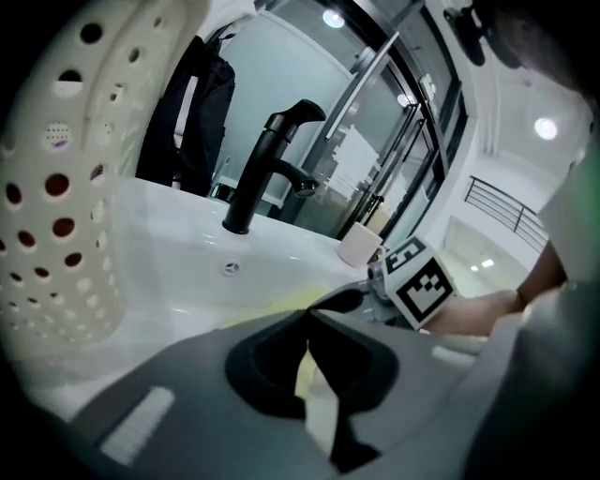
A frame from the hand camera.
Verify: pixel <251, 206> has smaller depth from the camera than pixel <382, 199>.
yes
i need the depth for pixel <332, 192>
In centimeters, please. Roughly is fine.
123
Distance of pixel <382, 199> relative to pixel <317, 150>, in centimeters? Roughly is fine.
95
Distance from camera to pixel <329, 230> minus distance to pixel <370, 316>: what is it, in centimeters? Roughly is fine.
135
please estimate depth for pixel <317, 150>
In centimeters, please. Roughly is fine.
91
Say the depth of pixel <410, 136>. In centimeters, please. Roughly is fine.
117
